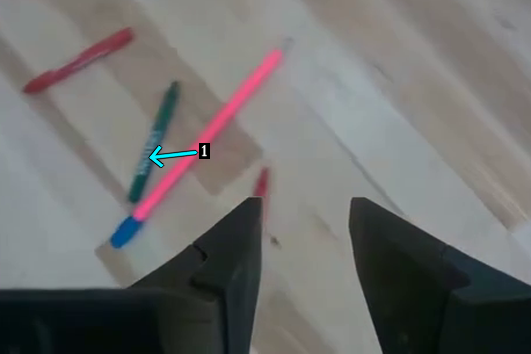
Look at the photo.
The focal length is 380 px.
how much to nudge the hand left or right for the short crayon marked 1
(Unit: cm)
9.2 centimetres to the left.
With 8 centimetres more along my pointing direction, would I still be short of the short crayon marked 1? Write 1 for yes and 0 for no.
1
